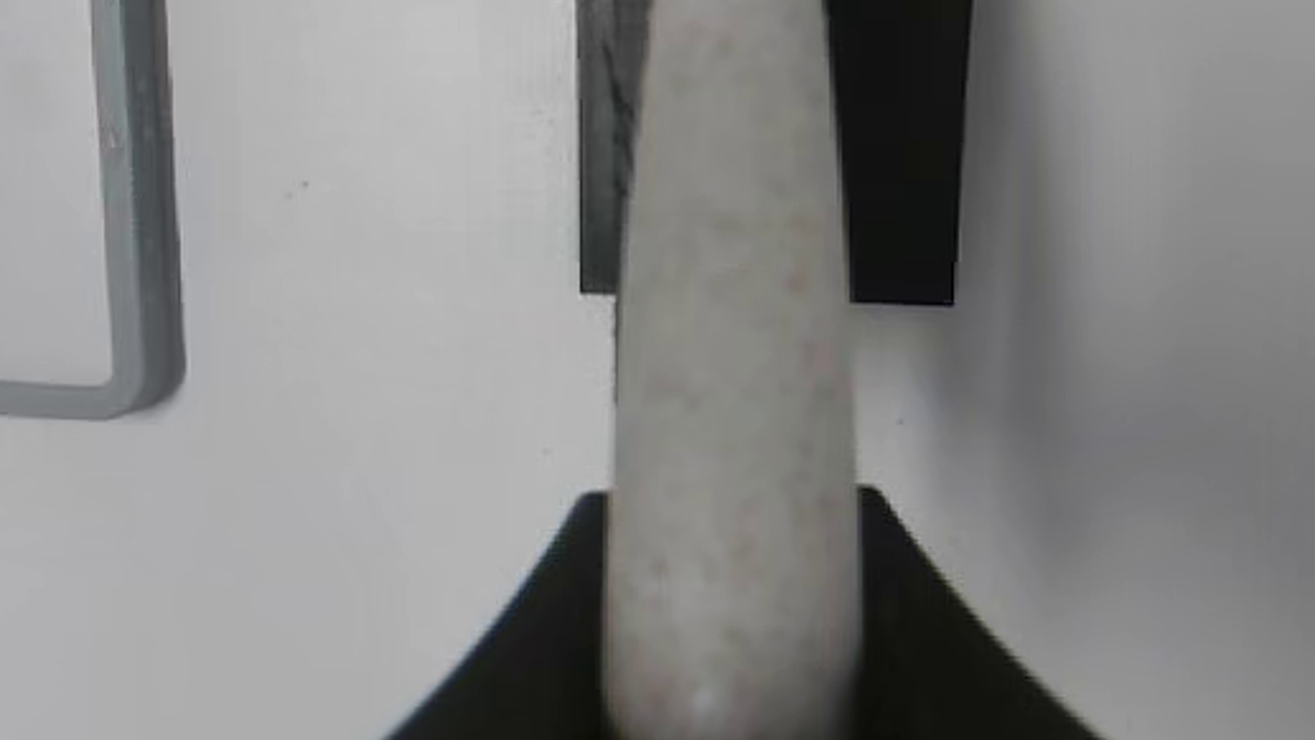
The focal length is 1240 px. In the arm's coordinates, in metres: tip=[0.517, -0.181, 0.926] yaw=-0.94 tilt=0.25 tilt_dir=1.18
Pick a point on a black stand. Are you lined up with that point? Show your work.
Black stand: at (906, 29)
Where the gripper would land: (733, 599)
Error right in the image ≈ 0.017 m
Error up in the image ≈ 0.058 m
Image right, in the arm's axes = (cos(yaw), sin(yaw)) = (cos(-0.94), sin(-0.94)) = (0.590, -0.808)
Image up, in the arm's axes = (-sin(yaw), cos(yaw)) = (0.808, 0.590)
Move = error right * image right + error up * image up = 0.017 * (0.590, -0.808) + 0.058 * (0.808, 0.590) = (0.057, 0.020) m
New position = tip + move = (0.517, -0.181) + (0.057, 0.020) = (0.574, -0.161) m
Length of the move = sqrt(0.057^2 + 0.020^2) = 0.060 m
Lined up (within 0.02 m)? 0.060 >= 0.02, so no
